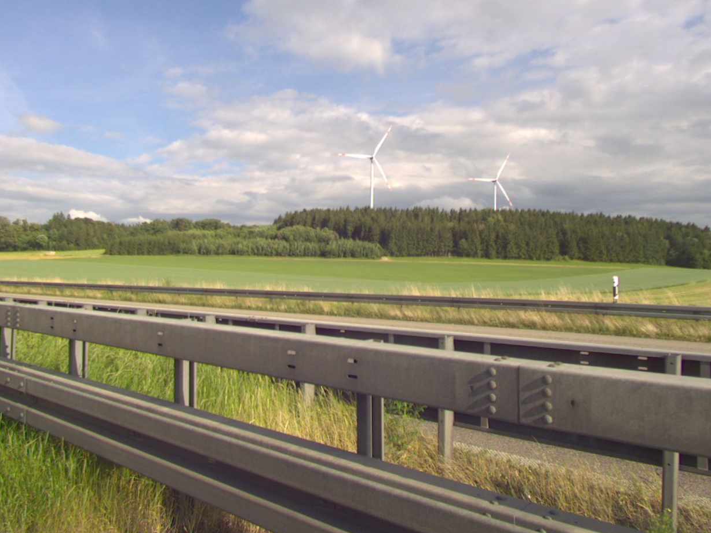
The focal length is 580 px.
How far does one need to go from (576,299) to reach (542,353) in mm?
5725

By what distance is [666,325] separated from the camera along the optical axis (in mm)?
14219

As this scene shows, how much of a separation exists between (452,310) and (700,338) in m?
6.42

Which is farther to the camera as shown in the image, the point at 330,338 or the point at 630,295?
the point at 630,295

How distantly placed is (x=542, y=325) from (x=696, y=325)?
3.36 metres

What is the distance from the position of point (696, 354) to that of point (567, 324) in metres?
4.52

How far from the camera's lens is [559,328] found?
15.3 meters

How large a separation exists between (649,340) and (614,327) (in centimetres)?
126

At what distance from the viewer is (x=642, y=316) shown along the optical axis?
14.4 meters

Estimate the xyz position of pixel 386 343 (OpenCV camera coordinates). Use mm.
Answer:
(648, 1594, 12394)

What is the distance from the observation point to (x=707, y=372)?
8.99 meters

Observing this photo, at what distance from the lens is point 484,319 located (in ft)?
54.8

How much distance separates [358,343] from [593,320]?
257 inches

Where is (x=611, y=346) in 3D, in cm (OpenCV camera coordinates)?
(508, 154, 1196)

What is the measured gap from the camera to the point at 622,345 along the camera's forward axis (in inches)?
474

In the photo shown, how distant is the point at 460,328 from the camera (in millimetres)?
16086

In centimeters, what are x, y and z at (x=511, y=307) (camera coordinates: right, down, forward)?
(428, 109, 1637)

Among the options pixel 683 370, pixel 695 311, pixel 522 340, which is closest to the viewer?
pixel 683 370

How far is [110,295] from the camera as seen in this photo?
2924 cm

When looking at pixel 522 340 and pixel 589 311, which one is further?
pixel 589 311

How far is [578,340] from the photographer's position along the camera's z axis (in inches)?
504

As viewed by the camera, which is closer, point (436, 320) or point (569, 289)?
point (569, 289)

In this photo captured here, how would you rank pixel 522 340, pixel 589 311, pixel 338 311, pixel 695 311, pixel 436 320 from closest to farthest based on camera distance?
pixel 522 340, pixel 695 311, pixel 589 311, pixel 436 320, pixel 338 311
